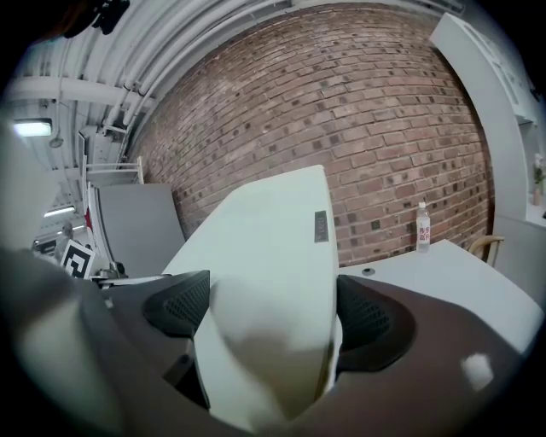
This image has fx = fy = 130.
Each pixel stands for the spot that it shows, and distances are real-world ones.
The distance from the spot at <299, 161> to the spot at <216, 268> is 563 mm.
Between the spot at <216, 268> and the spot at <199, 116>, the nearer to the camera turns out to be the spot at <216, 268>.
Depth comparison of the spot at <366, 232> and the spot at <160, 172>: the farther is the spot at <160, 172>.
Relative to the camera, the spot at <299, 161> sits at a depth of 554 mm.
